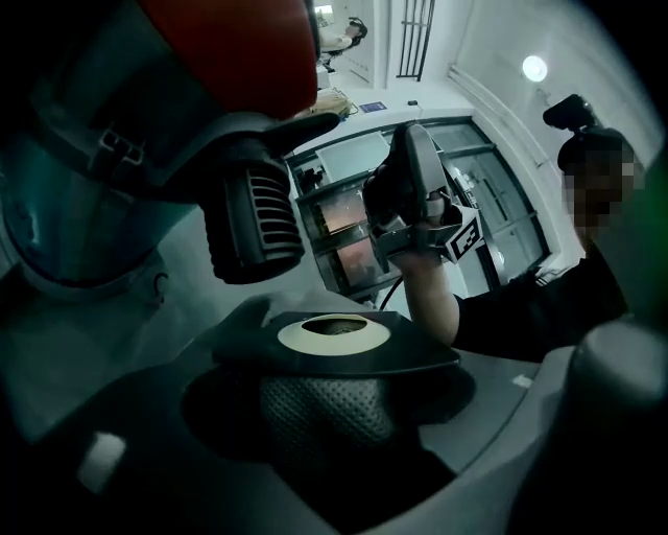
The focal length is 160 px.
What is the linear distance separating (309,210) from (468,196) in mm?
2503

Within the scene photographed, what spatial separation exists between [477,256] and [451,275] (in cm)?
59.3

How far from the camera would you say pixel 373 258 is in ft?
6.856

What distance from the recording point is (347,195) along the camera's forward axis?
2.269 metres

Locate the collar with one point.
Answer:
(334, 334)

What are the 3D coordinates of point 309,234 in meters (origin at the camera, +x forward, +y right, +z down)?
(2.266, -0.350, -0.429)

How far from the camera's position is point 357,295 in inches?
81.41

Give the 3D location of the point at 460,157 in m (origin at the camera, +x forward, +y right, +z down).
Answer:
(2.210, 2.478, -2.076)

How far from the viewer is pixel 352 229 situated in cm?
217.5

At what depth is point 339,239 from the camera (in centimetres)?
218.7

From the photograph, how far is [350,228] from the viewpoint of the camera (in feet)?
7.139

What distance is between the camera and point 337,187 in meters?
2.276

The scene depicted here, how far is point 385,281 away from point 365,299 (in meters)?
0.359

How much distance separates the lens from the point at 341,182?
7.341 ft
